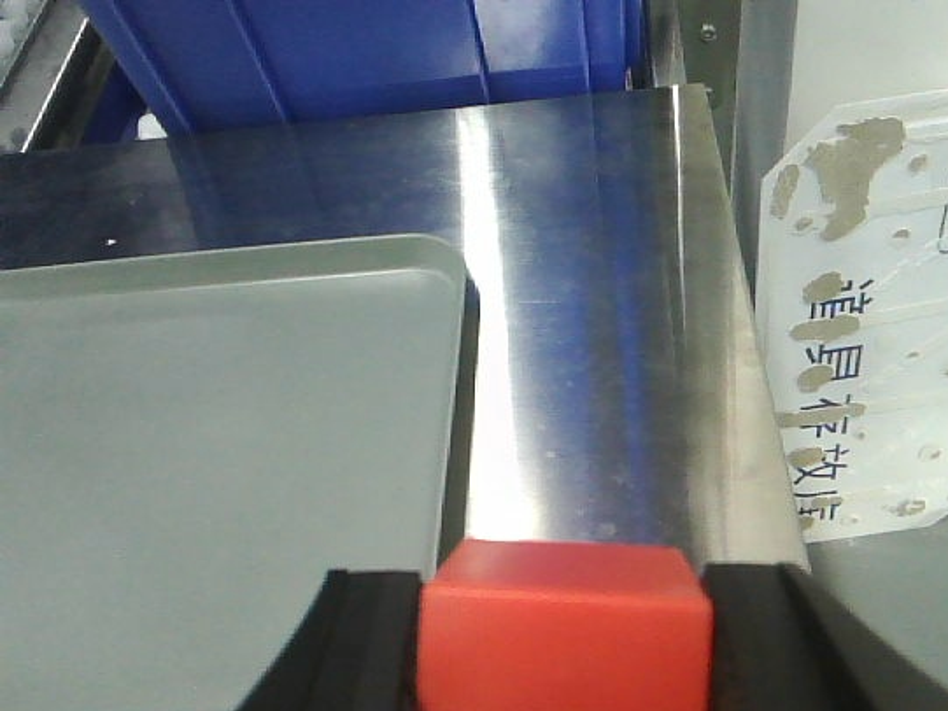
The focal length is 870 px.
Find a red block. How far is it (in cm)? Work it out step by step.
Pixel: (563, 666)
Edges: (419, 690), (707, 690)
Apparent size = 707 - 419 = 288 px
Real size ≈ 3.2 cm
Depth = focal length · real size / apparent size = 870 · 3.2 / 288 = 9.7 cm
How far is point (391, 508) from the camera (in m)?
0.343
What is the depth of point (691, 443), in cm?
35.2
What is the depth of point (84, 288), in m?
0.454
